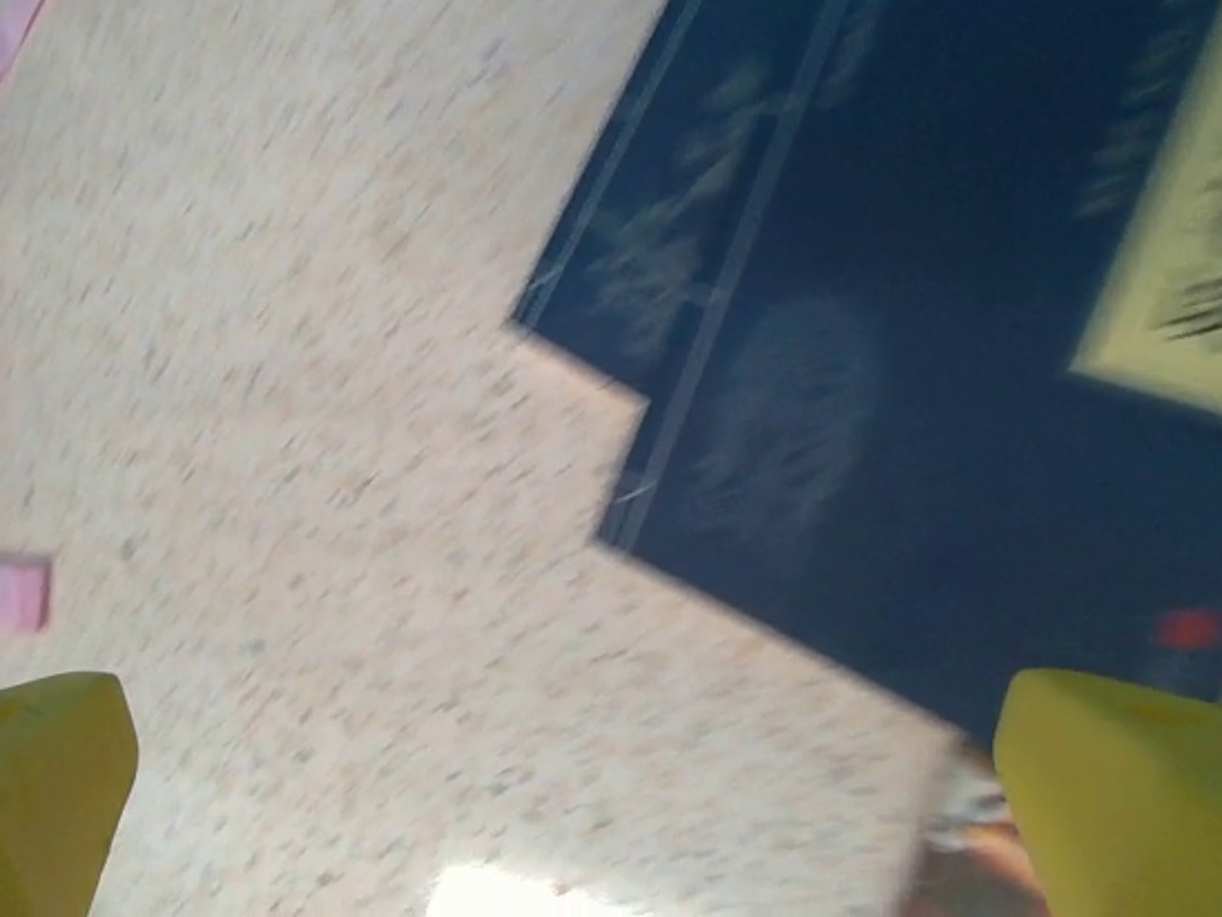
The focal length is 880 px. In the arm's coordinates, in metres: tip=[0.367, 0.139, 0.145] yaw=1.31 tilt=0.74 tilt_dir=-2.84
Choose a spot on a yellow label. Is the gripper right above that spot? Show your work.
Yellow label: at (1174, 331)
Going straight down, the gripper lands at: (789, 612)
Offset right in the image: about 0.077 m
Offset up in the image: about 0.056 m
Image right, in the arm's axes = (cos(yaw), sin(yaw)) = (cos(1.31), sin(1.31)) = (0.258, 0.966)
Image up, in the arm's axes = (-sin(yaw), cos(yaw)) = (-0.966, 0.258)
Move = offset right * image right + offset up * image up = 0.077 * (0.258, 0.966) + 0.056 * (-0.966, 0.258) = (-0.034, 0.089) m
Target = tip + move = (0.367, 0.139) + (-0.034, 0.089) = (0.333, 0.228) m
Distance to move = sqrt((-0.034)^2 + 0.089^2) = 0.095 m
Lined up (within 0.02 m)? 0.095 >= 0.02, so no
